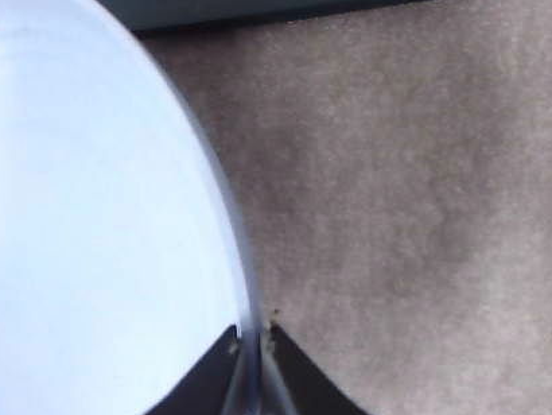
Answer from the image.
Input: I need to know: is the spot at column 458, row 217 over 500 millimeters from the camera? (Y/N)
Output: N
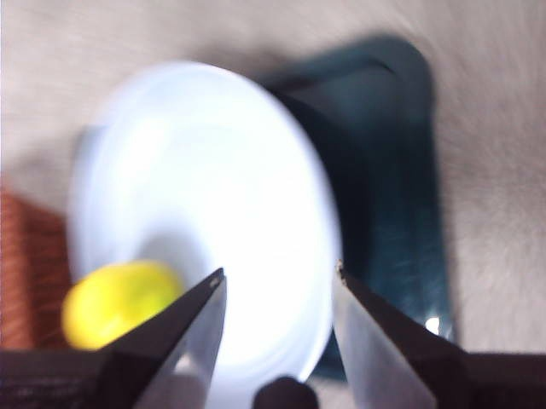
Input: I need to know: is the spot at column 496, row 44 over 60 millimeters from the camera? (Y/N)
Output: Y
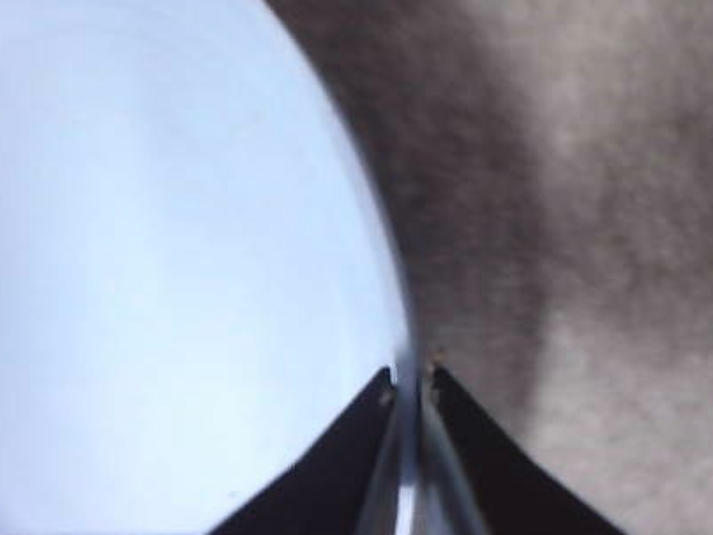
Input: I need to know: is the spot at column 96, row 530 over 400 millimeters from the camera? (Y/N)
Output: N
